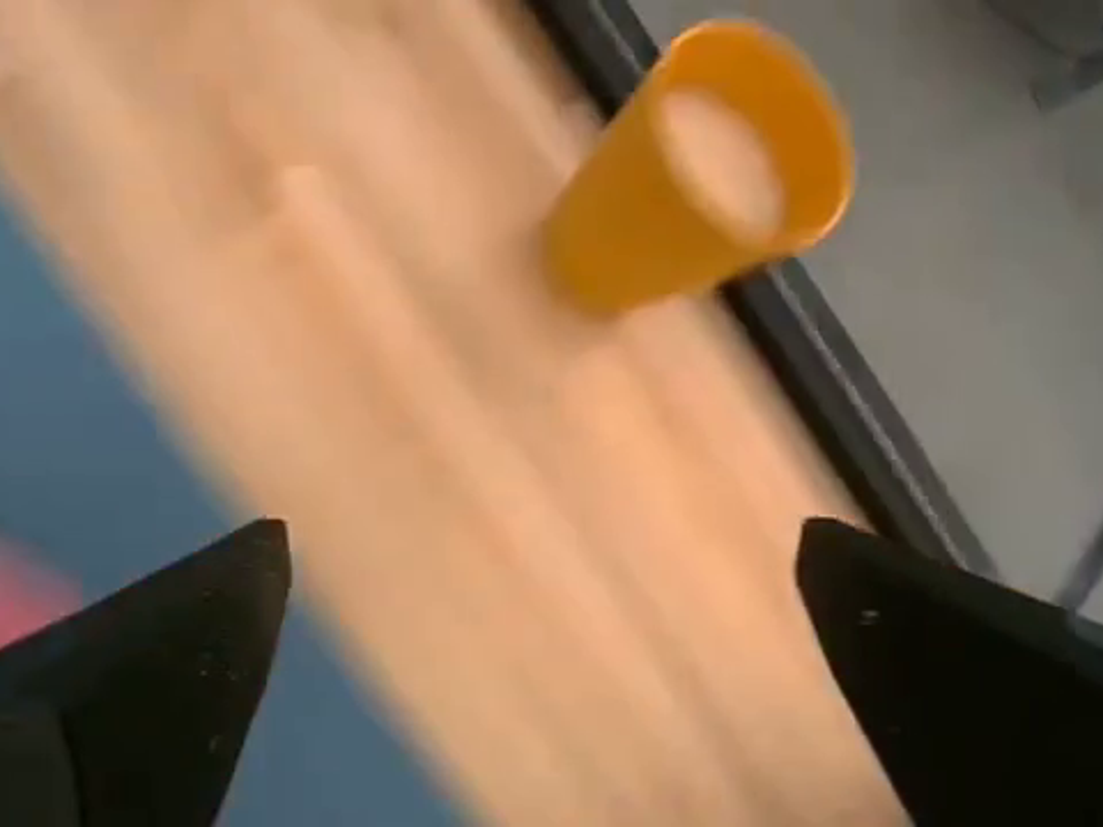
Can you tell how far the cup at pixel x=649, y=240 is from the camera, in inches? Roughly 10.0 inches
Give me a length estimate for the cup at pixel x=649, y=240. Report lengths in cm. Roughly 10.9 centimetres
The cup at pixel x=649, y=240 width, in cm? Roughly 7.0 centimetres
